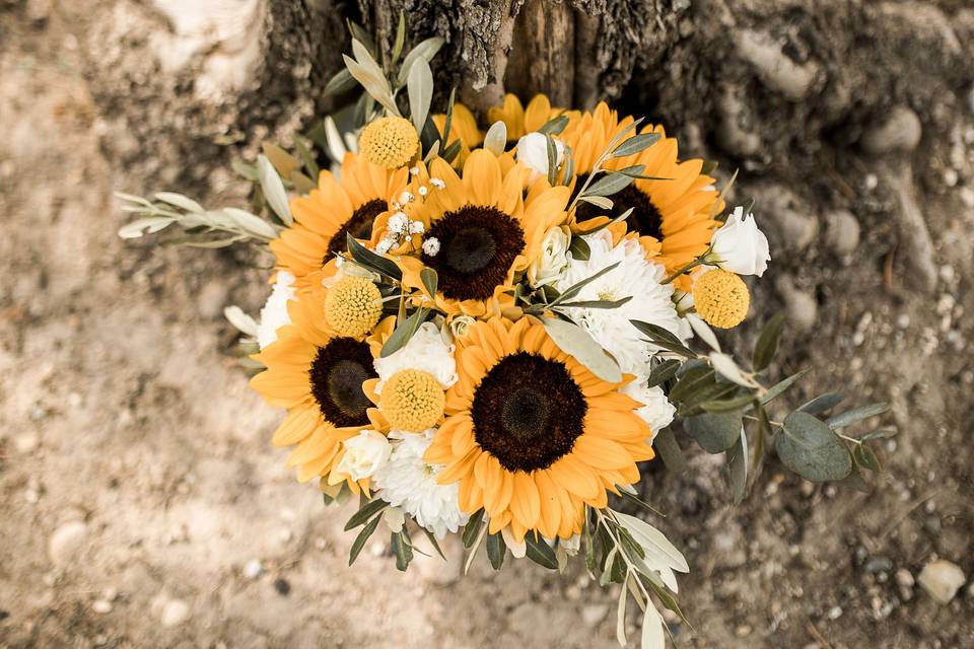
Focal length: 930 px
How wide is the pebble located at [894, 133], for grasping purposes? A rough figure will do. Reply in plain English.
A gripper closing on the pebble located at [894, 133] needs an opening of about 31 millimeters.

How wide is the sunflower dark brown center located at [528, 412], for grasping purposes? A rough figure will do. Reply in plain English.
A gripper closing on the sunflower dark brown center located at [528, 412] needs an opening of about 63 millimeters.

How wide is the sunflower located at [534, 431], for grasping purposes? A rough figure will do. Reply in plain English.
A gripper closing on the sunflower located at [534, 431] needs an opening of about 116 millimeters.

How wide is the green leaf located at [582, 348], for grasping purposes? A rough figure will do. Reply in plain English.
A gripper closing on the green leaf located at [582, 348] needs an opening of about 14 millimeters.

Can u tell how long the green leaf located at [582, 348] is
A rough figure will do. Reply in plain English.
The actual length of the green leaf located at [582, 348] is close to 51 millimeters.

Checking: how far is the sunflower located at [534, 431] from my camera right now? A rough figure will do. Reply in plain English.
The picture puts the sunflower located at [534, 431] at a depth of 503 millimeters.

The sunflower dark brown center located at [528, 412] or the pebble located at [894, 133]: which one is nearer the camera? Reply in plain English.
The nearer to the camera, of the sunflower dark brown center located at [528, 412] and the pebble located at [894, 133], is the sunflower dark brown center.

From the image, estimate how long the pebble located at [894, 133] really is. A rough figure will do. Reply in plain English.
The estimate for the length of the pebble located at [894, 133] is 48 millimeters.

